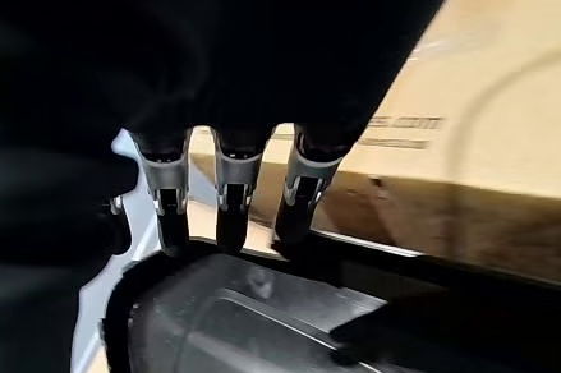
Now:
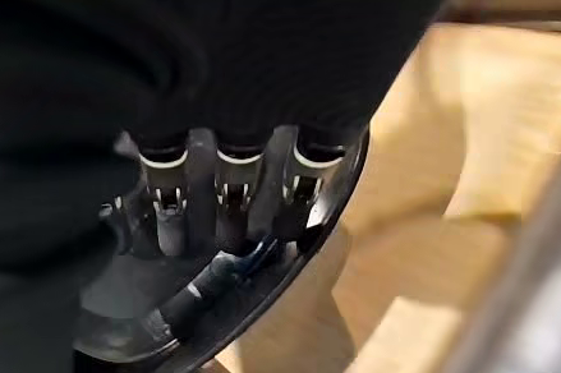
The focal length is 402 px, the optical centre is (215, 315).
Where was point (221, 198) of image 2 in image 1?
on the gripper
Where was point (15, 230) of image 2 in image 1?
on the gripper
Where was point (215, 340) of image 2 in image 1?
moved
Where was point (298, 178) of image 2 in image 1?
on the gripper
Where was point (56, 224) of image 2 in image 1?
on the gripper
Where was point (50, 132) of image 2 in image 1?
on the gripper
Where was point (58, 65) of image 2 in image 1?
on the gripper
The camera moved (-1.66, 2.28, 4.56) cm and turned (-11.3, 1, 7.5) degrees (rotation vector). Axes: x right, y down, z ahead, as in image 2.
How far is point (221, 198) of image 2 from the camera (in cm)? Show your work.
In image 1: it moves with the camera, so can't triangulate
Depth ≈ 13.5 cm
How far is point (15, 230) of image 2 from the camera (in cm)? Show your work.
In image 1: it moves with the camera, so can't triangulate
Depth ≈ 5.3 cm
